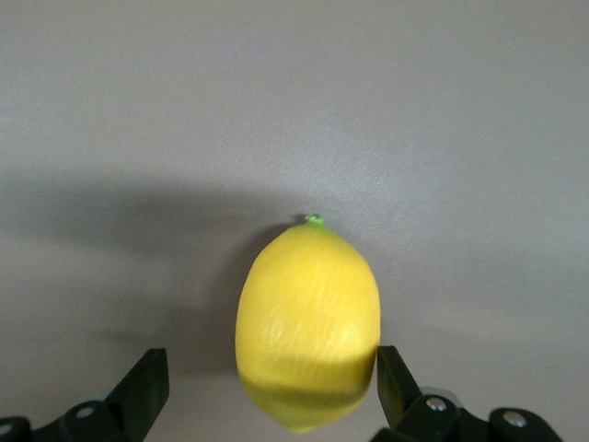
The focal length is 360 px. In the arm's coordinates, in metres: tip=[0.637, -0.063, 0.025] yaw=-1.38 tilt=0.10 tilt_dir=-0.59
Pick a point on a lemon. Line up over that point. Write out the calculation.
Lemon: at (307, 327)
Spot straight below the gripper: (273, 352)
Error right in the picture ≈ 0.013 m
Error up in the picture ≈ 0.021 m
Picture right, in the arm's axes = (cos(yaw), sin(yaw)) = (cos(-1.38), sin(-1.38)) = (0.190, -0.982)
Picture up, in the arm's axes = (-sin(yaw), cos(yaw)) = (0.982, 0.190)
Move = error right · picture right + error up · picture up = 0.013 · (0.190, -0.982) + 0.021 · (0.982, 0.190) = (0.023, -0.009) m
Goal = tip + move = (0.637, -0.063) + (0.023, -0.009) = (0.660, -0.072) m
Length of the move = √(0.023² + (-0.009)²) = 0.025 m
Lined up before the move (within 0.02 m)? 0.025 ≥ 0.02, so no
